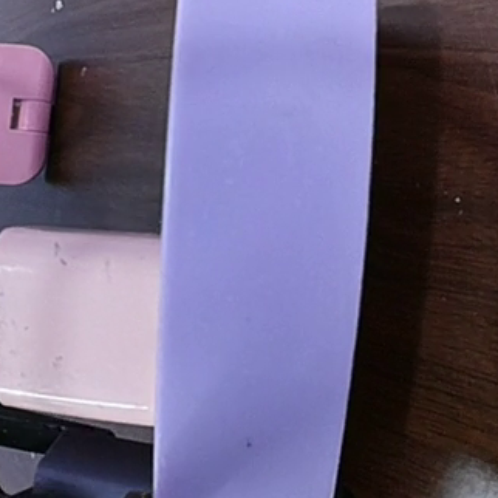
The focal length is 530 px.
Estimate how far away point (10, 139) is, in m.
0.223
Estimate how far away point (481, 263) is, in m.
0.100
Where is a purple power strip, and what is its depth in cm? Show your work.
Position in the image: (274, 51)
Edge pixels: (163, 265), (361, 276)
Span in the image = √((361 − 163)² + (276 − 265)²) = 198 px
True span ≈ 3.0 cm
Distance = focal length × true span / span in the image = 530 × 3.0 / 198 = 8.0 cm
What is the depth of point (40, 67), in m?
0.222
